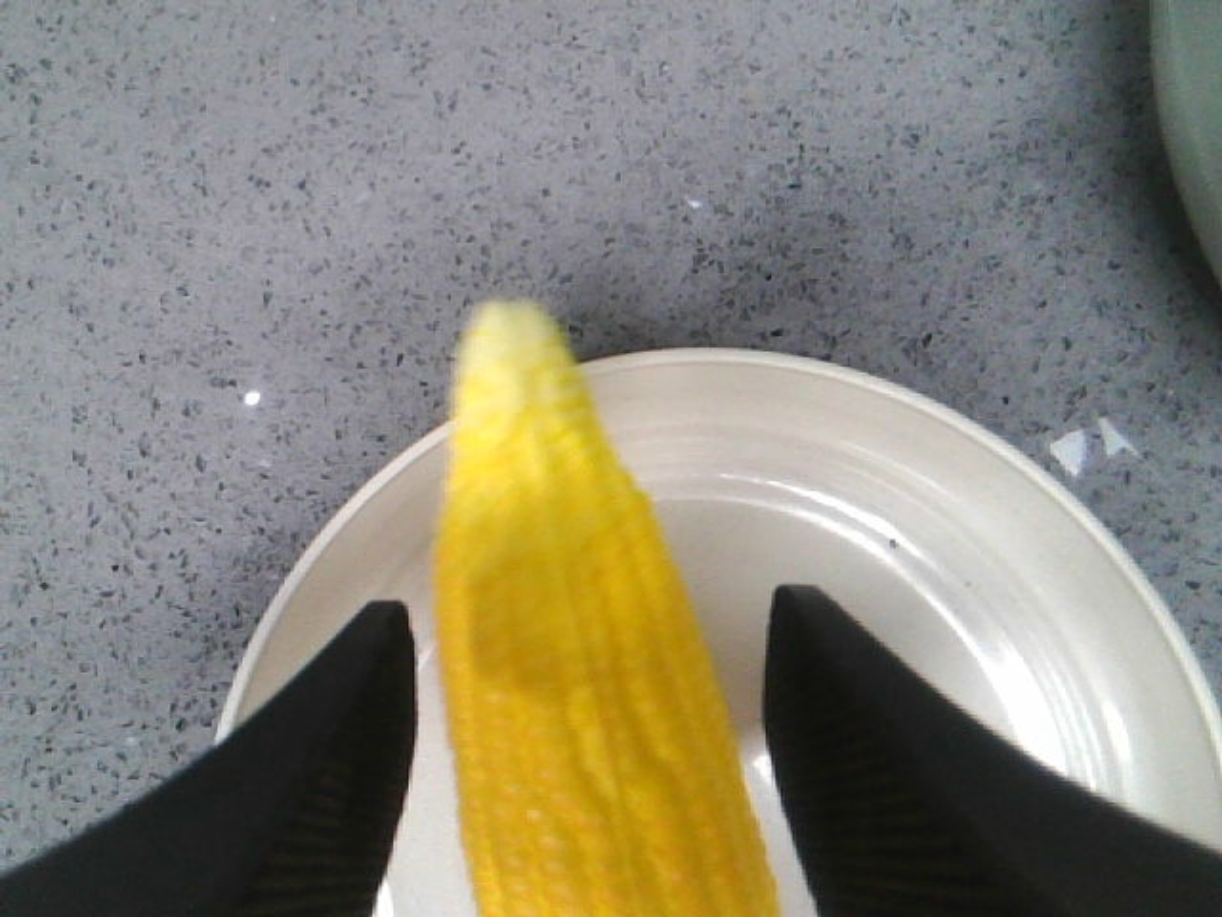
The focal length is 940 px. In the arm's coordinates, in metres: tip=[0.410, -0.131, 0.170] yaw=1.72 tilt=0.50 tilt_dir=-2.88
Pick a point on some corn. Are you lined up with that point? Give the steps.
Corn: at (604, 807)
Going straight down, the gripper lands at: (593, 644)
Gap right in the image ≈ 0.001 m
Gap up in the image ≈ -0.019 m
Image right, in the arm's axes = (cos(yaw), sin(yaw)) = (cos(1.72), sin(1.72)) = (-0.149, 0.989)
Image up, in the arm's axes = (-sin(yaw), cos(yaw)) = (-0.989, -0.149)
Move = gap right × image right + gap up × image up = 0.001 × (-0.149, 0.989) + (-0.019) × (-0.989, -0.149) = (0.019, 0.004) m
Target = tip + move = (0.410, -0.131) + (0.019, 0.004) = (0.429, -0.127) m
Distance to move = √(0.019² + 0.004²) = 0.019 m
Lined up (within 0.02 m)? 0.019 < 0.02, so yes
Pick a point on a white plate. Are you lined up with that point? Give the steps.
White plate: at (791, 469)
Going straight down, the gripper lands at: (593, 644)
Gap right in the image ≈ 0.040 m
Gap up in the image ≈ 0.030 m
Image right, in the arm's axes = (cos(yaw), sin(yaw)) = (cos(1.72), sin(1.72)) = (-0.149, 0.989)
Image up, in the arm's axes = (-sin(yaw), cos(yaw)) = (-0.989, -0.149)
Move = gap right × image right + gap up × image up = 0.040 × (-0.149, 0.989) + 0.030 × (-0.989, -0.149) = (-0.036, 0.035) m
Target = tip + move = (0.410, -0.131) + (-0.036, 0.035) = (0.374, -0.096) m
Distance to move = √((-0.036)² + 0.035²) = 0.050 m
Lined up (within 0.02 m)? 0.050 ≥ 0.02, so no
